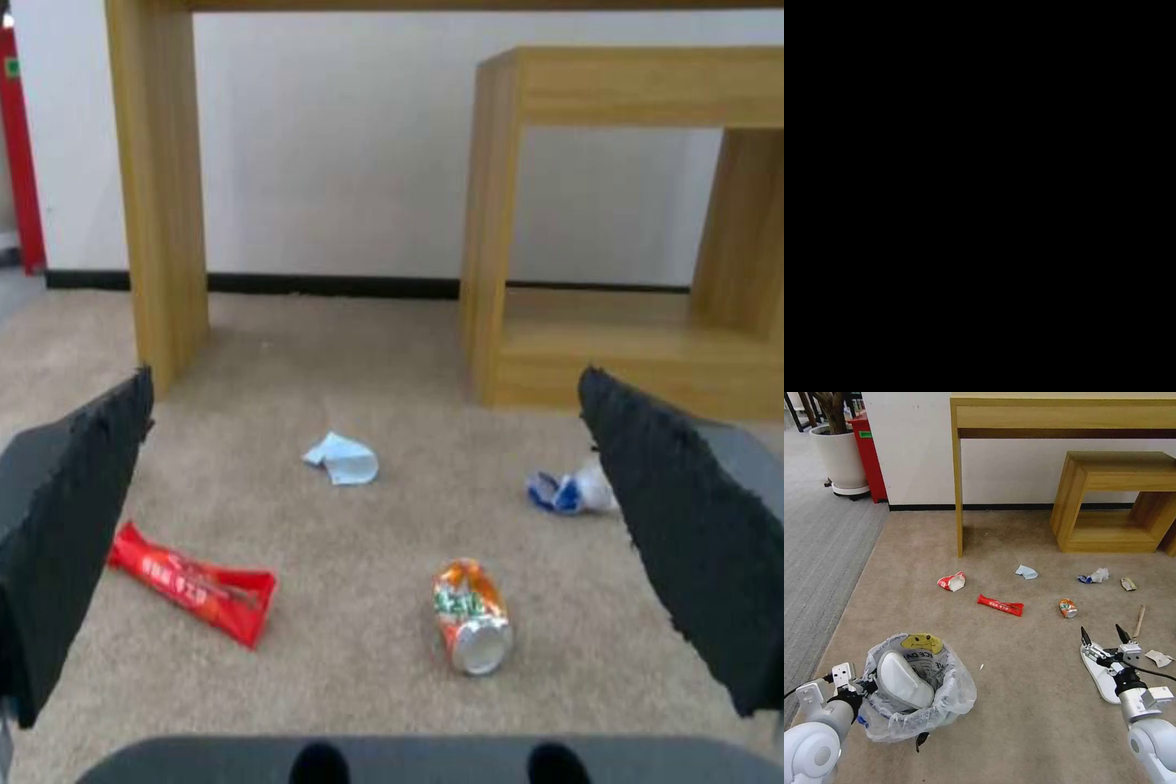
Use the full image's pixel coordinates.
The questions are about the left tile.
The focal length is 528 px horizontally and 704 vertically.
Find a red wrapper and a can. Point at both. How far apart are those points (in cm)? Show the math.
Red wrapper: at (193, 579), depth: about 59.7 cm
Can: at (470, 617), depth: about 53.8 cm
Difference across the image: about 29.9 cm
Depth difference = 59.7 - 53.8 = 5.9 cm
Straight-line distance = sqrt(difference across the image^2 + depth difference^2) = sqrt(29.9^2 + 5.9^2) = 30.5 cm
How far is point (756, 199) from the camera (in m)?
1.055
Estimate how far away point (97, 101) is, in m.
1.473
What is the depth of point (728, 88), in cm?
83.7
